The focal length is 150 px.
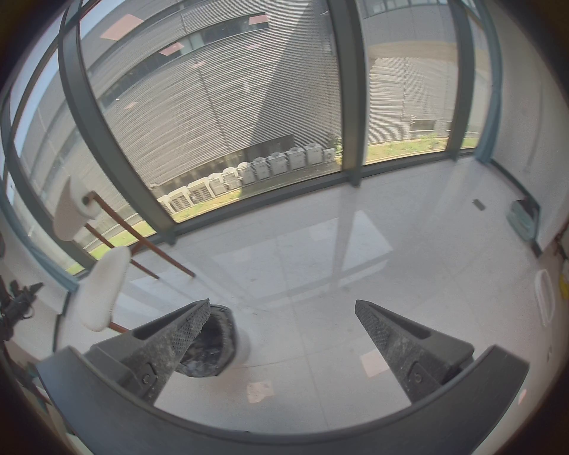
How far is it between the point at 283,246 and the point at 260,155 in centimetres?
56.8

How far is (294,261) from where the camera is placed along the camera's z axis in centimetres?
77.2

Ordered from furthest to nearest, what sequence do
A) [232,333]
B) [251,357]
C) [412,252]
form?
[412,252] > [251,357] > [232,333]

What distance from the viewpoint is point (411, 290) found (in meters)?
0.529

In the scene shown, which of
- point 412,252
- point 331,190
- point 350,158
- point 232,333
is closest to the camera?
point 232,333

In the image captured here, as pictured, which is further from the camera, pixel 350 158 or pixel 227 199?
pixel 227 199

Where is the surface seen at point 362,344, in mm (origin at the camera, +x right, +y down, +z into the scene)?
(304, 447, 463)

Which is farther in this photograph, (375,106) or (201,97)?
(375,106)

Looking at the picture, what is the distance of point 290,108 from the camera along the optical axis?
0.698 metres

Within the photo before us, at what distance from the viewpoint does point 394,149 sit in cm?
96.7

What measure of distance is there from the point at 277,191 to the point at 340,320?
0.884 meters

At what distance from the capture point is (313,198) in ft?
3.418

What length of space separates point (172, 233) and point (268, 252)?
805 mm

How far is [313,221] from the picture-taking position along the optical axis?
0.912 m

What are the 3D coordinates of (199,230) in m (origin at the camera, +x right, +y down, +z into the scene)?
(-0.643, 0.015, 1.092)

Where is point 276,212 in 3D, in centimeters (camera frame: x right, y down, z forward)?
(-4.7, -10.4, 102.8)

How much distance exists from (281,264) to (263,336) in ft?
1.162

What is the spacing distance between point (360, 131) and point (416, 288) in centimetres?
82.4

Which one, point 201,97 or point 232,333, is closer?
point 232,333

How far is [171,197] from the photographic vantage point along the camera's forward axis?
3.092 ft

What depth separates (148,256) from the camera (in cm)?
104.5

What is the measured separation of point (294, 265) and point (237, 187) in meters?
0.660

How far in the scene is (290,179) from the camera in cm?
106.4
